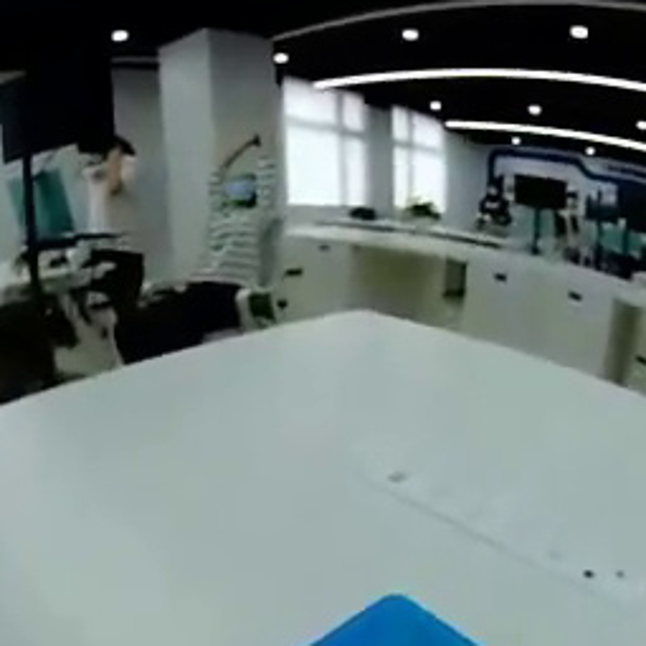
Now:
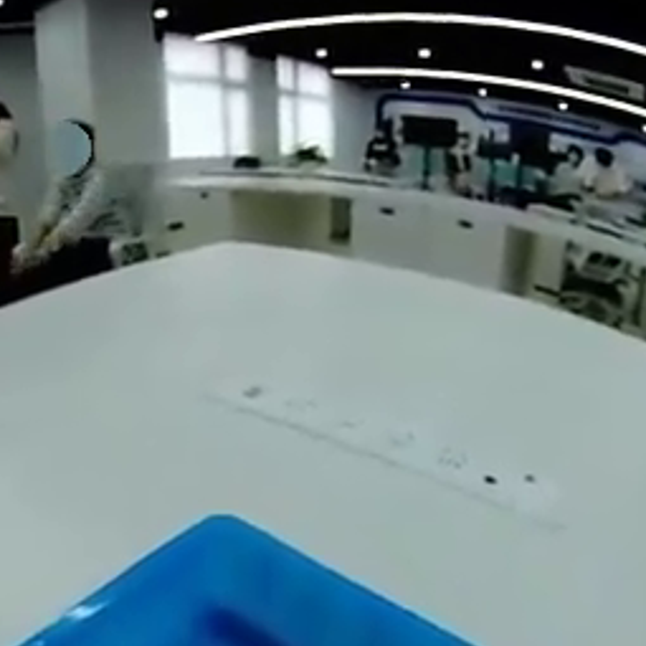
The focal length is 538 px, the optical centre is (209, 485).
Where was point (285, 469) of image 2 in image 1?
[423, 551]
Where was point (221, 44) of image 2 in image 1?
[339, 91]
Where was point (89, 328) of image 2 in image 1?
[241, 392]
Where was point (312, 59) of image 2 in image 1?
[427, 111]
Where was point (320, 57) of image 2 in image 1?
[434, 109]
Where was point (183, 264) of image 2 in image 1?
[319, 332]
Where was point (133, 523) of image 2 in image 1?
[301, 587]
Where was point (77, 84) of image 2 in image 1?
[200, 126]
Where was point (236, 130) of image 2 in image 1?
[353, 180]
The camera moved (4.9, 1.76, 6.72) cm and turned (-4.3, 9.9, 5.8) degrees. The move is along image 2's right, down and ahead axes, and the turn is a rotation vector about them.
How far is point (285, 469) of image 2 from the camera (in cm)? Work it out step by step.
Same point in image 1: (423, 551)
Lens distortion: too large to triangulate
Depth ~ 34.6 cm
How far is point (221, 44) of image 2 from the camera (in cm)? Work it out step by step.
Same point in image 1: (339, 91)
Lens distortion: too large to triangulate
Depth ~ 399.3 cm
